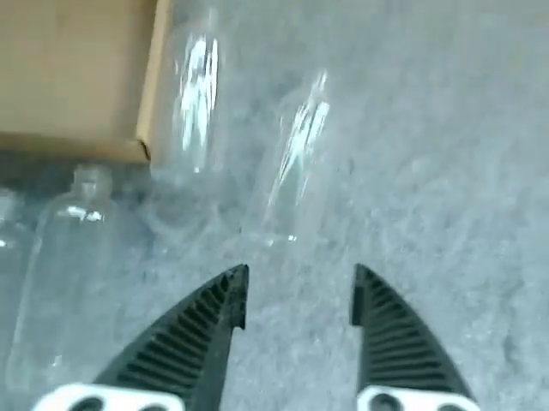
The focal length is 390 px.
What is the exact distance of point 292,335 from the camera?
0.225m

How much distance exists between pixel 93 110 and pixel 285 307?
164mm

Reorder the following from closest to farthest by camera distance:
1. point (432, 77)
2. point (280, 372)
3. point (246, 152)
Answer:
point (280, 372) → point (246, 152) → point (432, 77)

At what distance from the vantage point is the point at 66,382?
0.201 m

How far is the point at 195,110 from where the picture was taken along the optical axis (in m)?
0.244

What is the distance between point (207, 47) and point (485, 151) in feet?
0.672

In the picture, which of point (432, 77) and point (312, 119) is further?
point (432, 77)

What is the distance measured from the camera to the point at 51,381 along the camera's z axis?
200 millimetres

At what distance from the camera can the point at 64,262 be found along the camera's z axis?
0.698ft

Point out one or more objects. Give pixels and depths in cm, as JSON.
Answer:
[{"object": "outer bottle", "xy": [296, 163], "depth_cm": 24.8}]

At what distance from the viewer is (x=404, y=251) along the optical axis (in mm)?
247

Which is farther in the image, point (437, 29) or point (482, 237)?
point (437, 29)

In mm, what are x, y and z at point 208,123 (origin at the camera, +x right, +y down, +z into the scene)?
(-48, -52, 244)

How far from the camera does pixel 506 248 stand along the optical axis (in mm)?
259

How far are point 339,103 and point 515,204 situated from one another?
14.0cm

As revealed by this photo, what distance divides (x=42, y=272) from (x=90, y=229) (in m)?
0.032

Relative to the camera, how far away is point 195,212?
0.230 meters

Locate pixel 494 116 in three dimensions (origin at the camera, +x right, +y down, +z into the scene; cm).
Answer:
(15.4, -6.6, 28.4)
